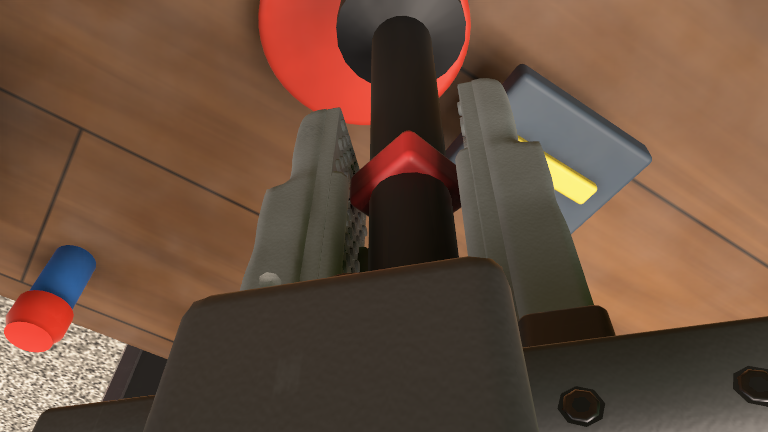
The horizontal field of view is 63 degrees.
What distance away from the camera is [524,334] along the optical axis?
0.281 feet

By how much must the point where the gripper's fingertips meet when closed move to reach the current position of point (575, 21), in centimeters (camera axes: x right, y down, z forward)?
(8.3, -7.3, 13.4)

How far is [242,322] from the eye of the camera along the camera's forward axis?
0.056 meters

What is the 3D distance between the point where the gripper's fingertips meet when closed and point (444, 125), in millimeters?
175

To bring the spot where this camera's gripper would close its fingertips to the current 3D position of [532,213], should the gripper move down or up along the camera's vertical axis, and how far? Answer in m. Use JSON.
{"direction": "down", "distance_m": 0.018}

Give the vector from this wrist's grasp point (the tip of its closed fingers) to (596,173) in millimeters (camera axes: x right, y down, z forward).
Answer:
(92, -1, 130)

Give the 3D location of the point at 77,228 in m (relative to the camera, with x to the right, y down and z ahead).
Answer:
(-0.187, 0.008, 0.380)

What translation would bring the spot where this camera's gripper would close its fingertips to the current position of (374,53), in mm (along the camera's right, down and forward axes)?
(-9, -27, 18)

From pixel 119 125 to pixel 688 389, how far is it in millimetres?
327

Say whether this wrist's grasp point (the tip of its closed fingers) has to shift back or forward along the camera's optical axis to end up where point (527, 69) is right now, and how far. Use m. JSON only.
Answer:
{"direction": "forward", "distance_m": 0.106}

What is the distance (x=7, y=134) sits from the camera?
0.339 meters

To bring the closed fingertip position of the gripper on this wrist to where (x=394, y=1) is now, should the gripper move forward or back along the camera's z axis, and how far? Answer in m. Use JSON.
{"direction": "forward", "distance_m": 0.023}

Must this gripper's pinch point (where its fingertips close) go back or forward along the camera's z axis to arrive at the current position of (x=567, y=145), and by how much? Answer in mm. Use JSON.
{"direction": "forward", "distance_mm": 121}

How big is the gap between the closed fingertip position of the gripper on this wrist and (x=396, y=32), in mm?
37

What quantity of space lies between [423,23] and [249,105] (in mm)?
163

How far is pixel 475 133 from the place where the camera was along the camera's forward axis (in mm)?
128

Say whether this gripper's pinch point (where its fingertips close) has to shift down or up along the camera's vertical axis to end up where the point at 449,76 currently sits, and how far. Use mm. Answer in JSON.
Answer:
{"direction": "up", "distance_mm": 44}

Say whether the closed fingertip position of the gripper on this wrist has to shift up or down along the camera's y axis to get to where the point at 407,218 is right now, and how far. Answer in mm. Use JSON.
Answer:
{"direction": "down", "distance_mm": 19}

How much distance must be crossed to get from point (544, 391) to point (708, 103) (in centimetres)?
29.8

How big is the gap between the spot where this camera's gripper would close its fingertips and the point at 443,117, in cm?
17.3
